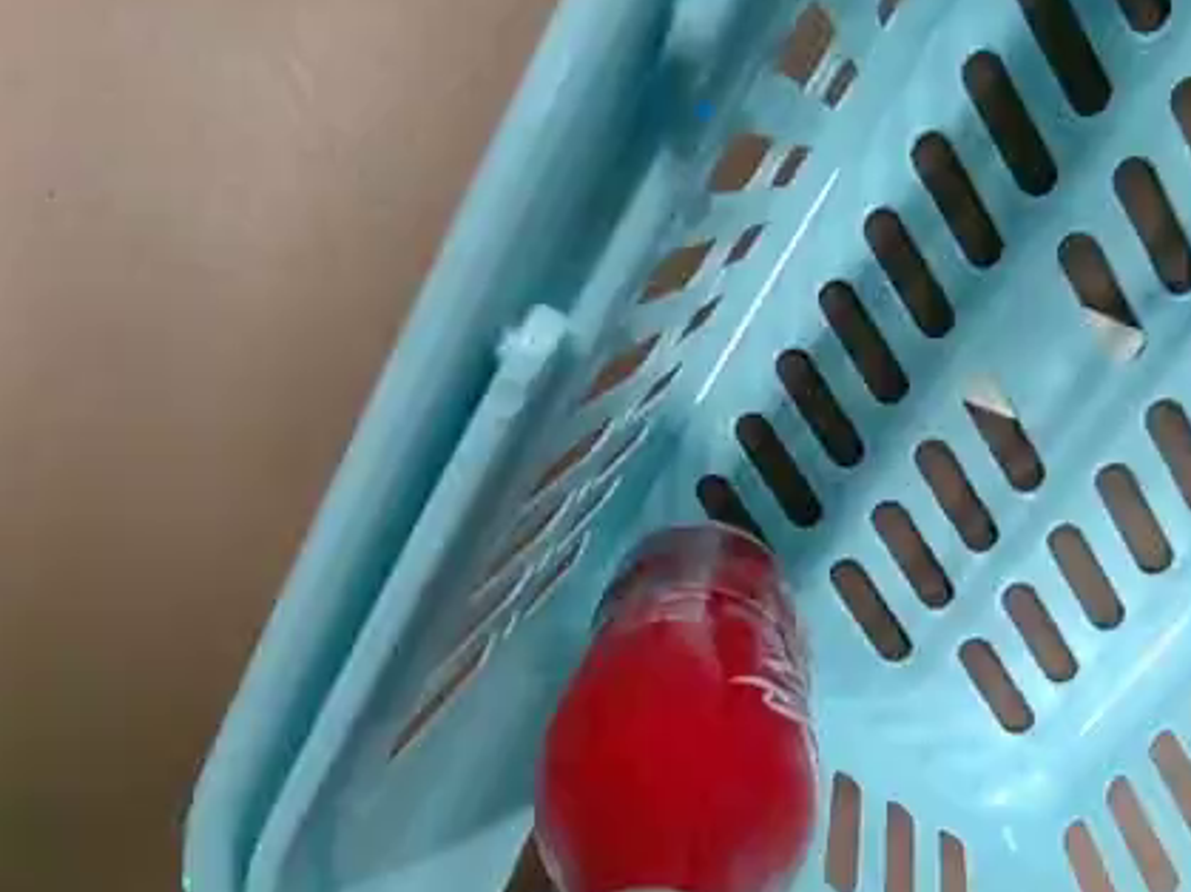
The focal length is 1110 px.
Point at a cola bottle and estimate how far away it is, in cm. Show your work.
Position in the image: (675, 757)
Edge pixels: (537, 847), (805, 850)
Apparent size = sqrt((805 - 537)^2 + (850 - 847)^2) = 268 px
True size: about 4.4 cm
Depth = focal length * true size / apparent size = 1110 * 4.4 / 268 = 18.2 cm
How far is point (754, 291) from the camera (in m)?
0.302
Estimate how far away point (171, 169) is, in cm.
30.6
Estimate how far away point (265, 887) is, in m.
0.170
